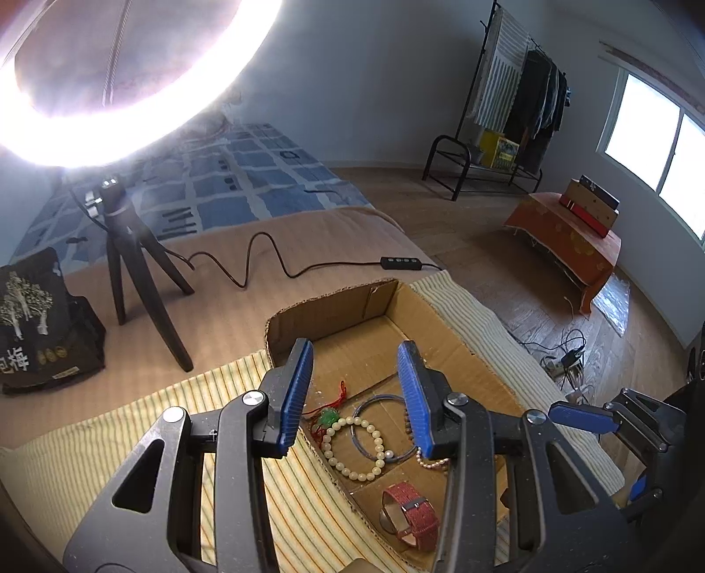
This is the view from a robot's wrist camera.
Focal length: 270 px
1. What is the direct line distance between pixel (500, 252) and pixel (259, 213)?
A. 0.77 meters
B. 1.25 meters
B
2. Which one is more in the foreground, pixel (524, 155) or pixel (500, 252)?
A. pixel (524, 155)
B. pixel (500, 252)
B
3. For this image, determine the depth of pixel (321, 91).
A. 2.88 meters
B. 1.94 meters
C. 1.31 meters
C
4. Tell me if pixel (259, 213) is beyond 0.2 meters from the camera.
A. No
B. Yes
B
